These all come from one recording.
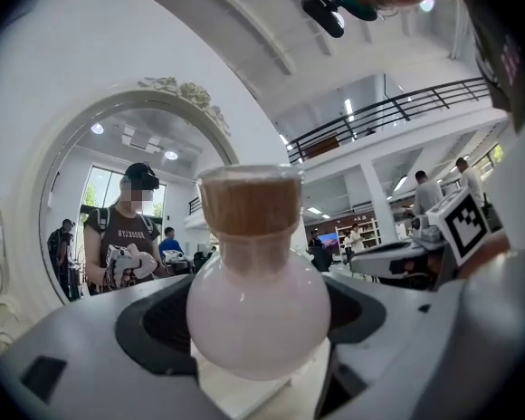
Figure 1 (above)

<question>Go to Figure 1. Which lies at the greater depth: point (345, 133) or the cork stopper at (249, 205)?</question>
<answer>point (345, 133)</answer>
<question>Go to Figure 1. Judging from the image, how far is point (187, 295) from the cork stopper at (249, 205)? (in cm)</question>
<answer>around 7.3 centimeters</answer>
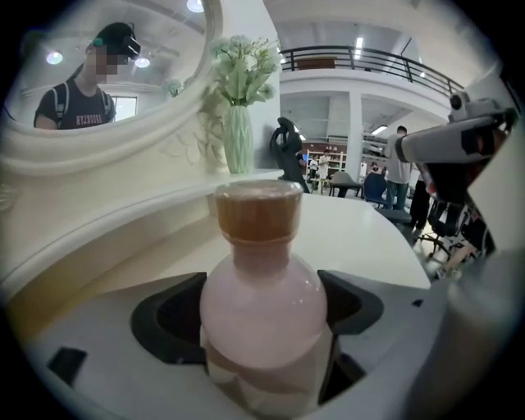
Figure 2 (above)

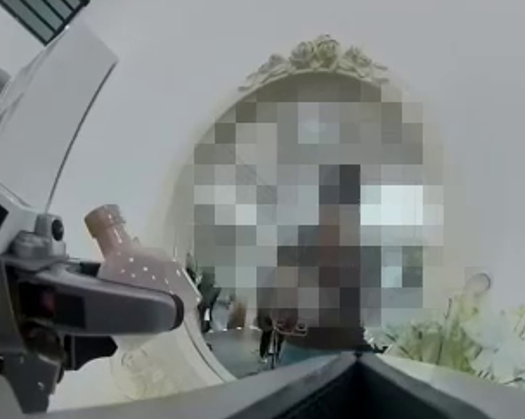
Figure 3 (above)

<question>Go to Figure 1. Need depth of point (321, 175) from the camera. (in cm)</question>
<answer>around 249.6 centimeters</answer>
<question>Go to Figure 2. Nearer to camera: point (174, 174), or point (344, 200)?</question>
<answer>point (174, 174)</answer>
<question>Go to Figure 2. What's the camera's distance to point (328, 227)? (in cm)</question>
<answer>around 21.6 centimeters</answer>
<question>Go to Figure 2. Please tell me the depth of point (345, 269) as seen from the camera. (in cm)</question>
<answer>around 12.1 centimeters</answer>
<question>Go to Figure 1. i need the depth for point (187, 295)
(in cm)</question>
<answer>around 7.4 centimeters</answer>
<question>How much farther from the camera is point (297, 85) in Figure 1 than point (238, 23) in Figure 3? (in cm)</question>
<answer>222.4 centimeters</answer>
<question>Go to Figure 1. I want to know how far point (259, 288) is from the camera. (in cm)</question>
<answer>around 7.2 centimeters</answer>
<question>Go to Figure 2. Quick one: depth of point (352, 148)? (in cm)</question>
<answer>around 178.2 centimeters</answer>
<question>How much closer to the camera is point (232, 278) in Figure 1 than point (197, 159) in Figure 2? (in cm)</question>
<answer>15.0 centimeters</answer>
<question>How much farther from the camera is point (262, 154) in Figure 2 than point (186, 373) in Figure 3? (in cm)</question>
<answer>16.6 centimeters</answer>
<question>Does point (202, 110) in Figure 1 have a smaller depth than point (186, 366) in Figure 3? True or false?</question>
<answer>true</answer>
